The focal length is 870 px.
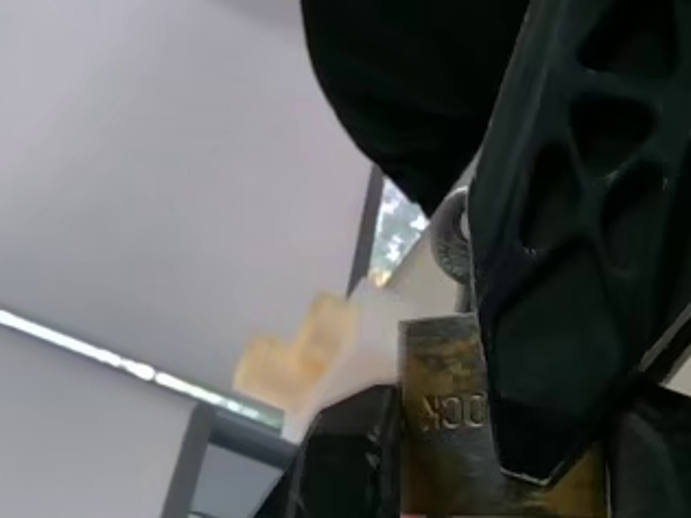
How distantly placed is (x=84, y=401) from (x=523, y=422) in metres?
0.891

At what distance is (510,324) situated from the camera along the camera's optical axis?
0.093m

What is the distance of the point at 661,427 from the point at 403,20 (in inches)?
32.55

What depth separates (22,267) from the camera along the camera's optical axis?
3.253 ft

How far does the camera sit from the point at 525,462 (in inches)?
3.47

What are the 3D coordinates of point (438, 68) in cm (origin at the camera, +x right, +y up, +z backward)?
(9.3, 18.7, -87.0)

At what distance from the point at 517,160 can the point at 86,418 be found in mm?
884

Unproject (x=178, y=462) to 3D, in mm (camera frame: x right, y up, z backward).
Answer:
(-175, -215, -909)

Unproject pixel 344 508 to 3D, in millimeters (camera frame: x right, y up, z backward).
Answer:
(0, -21, -70)

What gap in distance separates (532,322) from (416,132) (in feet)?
2.703

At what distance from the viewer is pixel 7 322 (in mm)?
945

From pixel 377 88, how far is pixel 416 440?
2.701ft

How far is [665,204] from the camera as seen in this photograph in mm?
84

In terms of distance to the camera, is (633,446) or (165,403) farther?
(165,403)

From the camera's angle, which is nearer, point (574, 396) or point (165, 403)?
point (574, 396)

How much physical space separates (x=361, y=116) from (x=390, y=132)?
0.033 metres

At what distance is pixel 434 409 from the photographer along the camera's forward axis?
0.304ft

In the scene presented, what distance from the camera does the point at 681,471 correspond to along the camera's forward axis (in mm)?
70

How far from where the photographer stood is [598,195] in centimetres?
8.8

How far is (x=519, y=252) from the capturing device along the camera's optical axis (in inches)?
3.61

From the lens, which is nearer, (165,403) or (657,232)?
(657,232)
